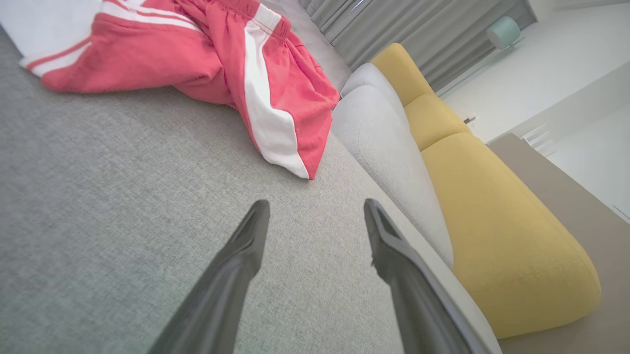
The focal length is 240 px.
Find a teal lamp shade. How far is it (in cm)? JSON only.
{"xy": [504, 31], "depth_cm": 240.6}
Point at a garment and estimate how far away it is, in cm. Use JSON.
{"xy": [217, 48], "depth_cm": 17.5}
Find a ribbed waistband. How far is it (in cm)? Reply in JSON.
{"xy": [274, 23], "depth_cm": 20.3}
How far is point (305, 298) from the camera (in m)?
0.18
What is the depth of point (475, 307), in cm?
56.5
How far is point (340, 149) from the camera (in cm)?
39.8
